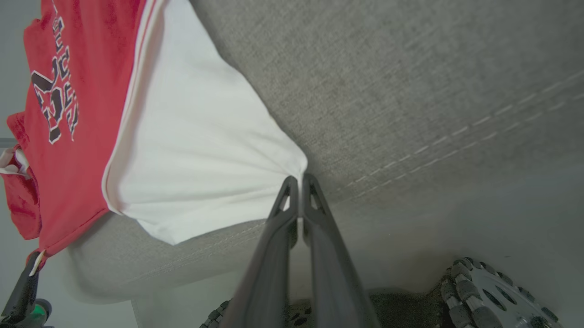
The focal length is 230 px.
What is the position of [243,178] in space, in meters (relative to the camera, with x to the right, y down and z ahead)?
(-0.025, 0.008, 0.117)

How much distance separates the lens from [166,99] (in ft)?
0.40

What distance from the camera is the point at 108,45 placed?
4.88 inches

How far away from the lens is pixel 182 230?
0.15 meters

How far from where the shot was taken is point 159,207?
0.15m

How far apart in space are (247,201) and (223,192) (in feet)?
0.05

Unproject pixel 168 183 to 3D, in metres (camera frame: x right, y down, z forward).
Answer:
(-0.076, 0.013, 0.137)

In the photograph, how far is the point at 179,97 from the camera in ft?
0.39

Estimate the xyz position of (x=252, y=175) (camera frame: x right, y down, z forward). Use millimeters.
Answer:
(-20, 7, 116)

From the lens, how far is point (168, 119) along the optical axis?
124 mm

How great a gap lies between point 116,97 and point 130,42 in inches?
1.38

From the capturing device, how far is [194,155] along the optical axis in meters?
0.12

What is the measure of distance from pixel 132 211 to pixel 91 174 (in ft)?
0.15

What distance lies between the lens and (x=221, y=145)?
0.12 m

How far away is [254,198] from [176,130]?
5.8cm

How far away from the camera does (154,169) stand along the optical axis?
0.452ft

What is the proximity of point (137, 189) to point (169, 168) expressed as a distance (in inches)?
1.51
